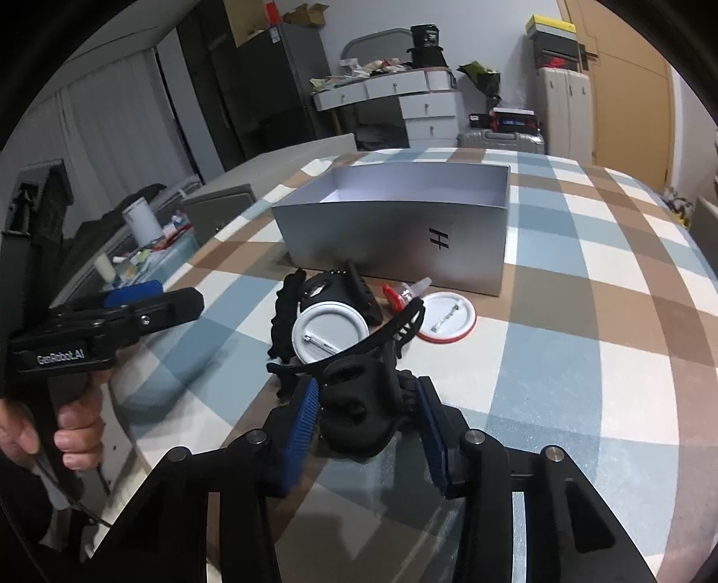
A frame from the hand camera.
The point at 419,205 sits 152 millimetres from the camera.
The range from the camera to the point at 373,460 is 115 millimetres.
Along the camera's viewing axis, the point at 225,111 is 1821 millimetres out.
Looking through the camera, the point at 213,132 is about 2029 millimetres away.
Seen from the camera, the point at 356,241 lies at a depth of 195 millimetres.
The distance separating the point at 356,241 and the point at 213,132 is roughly 2970 millimetres.
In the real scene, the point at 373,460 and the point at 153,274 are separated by 875 millimetres, point to point.
